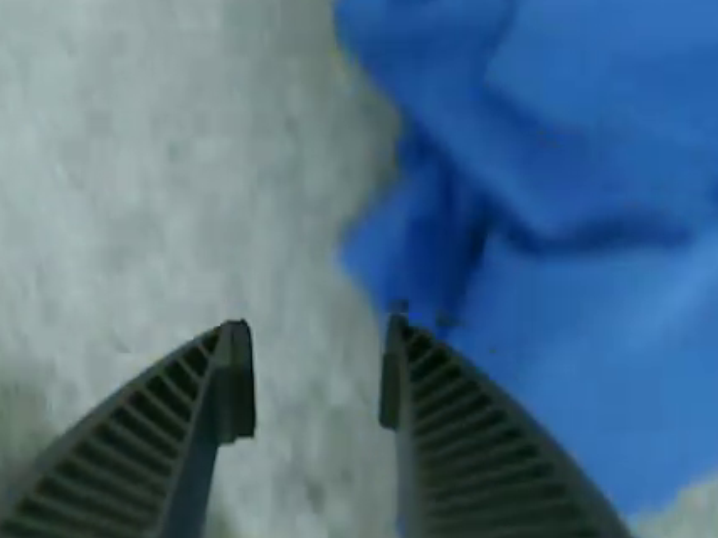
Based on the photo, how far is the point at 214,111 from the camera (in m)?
0.247

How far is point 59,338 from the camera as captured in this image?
251 millimetres

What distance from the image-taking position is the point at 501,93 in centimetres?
23.8

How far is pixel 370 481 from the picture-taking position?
0.833ft

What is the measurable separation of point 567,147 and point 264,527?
15.5 cm

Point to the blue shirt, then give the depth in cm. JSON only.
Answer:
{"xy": [638, 152], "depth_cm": 23.4}

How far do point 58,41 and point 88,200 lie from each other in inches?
2.18

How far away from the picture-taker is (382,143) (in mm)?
248

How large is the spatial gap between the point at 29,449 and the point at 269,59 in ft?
0.504

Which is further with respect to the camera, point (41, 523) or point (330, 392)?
point (330, 392)

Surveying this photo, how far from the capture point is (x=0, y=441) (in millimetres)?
252

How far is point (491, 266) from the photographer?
23.1 centimetres

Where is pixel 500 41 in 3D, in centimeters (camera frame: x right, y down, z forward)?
(4.4, -7.1, 23.7)

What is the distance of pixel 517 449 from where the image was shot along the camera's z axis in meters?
0.100

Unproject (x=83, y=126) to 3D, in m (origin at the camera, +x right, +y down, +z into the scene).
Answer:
(-0.093, -0.048, 0.247)

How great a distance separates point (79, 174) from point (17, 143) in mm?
24

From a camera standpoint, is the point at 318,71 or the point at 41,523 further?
the point at 318,71

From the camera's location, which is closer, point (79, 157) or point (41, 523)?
point (41, 523)
